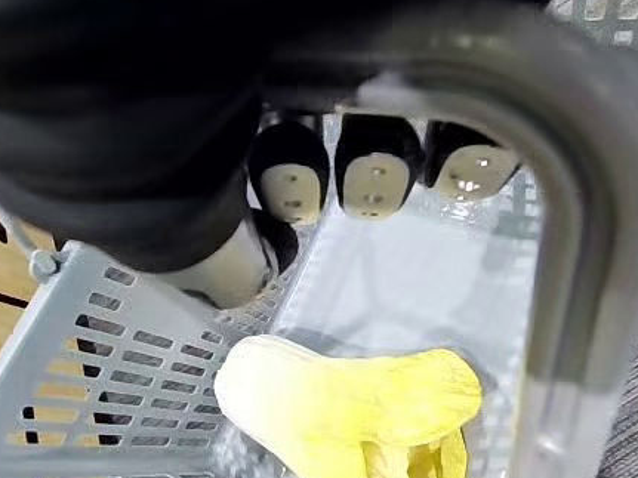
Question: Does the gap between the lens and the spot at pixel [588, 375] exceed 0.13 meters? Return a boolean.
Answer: False

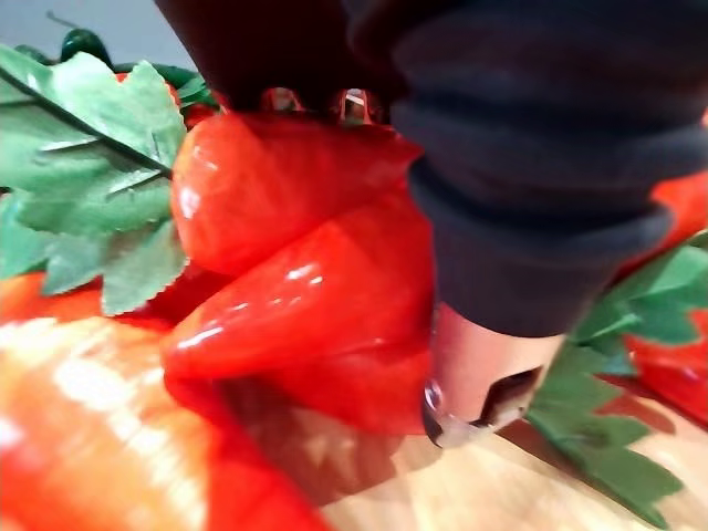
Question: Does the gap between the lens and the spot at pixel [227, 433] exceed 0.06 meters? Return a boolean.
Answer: True

